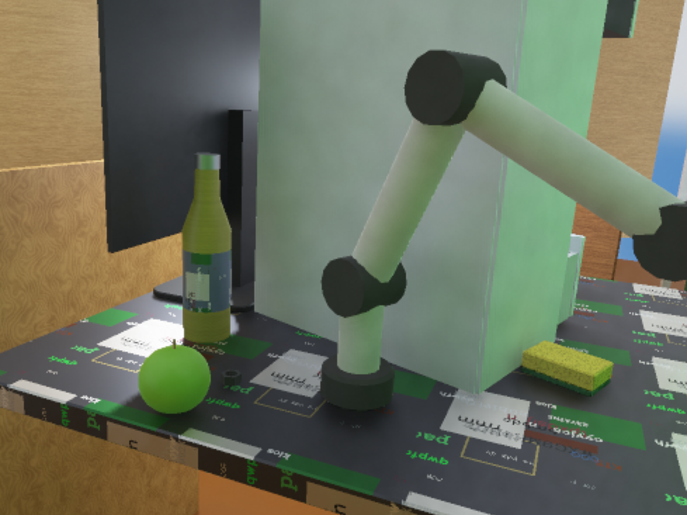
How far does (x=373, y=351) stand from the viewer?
61.4cm

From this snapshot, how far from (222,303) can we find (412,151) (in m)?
0.347

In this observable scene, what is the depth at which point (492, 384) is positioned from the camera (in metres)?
0.691

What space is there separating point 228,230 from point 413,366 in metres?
0.277

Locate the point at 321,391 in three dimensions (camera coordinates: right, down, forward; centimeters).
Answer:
(-2.4, 14.1, 63.5)

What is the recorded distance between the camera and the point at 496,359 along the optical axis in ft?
2.248

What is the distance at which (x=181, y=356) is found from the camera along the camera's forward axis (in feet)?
1.873

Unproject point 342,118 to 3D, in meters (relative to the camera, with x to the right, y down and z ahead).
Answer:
(-0.002, -0.164, 0.722)

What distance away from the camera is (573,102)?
70.7 cm

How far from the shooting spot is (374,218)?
0.565 m

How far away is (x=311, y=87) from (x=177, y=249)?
795 mm

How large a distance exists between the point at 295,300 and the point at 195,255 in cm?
15.8

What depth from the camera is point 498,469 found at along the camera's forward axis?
0.530 m

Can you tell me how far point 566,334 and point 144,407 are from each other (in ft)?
1.906

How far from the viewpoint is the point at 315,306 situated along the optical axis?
31.45 inches

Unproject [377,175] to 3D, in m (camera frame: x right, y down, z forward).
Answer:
(0.039, -0.095, 0.702)

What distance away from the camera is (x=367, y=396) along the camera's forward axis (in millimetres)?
605
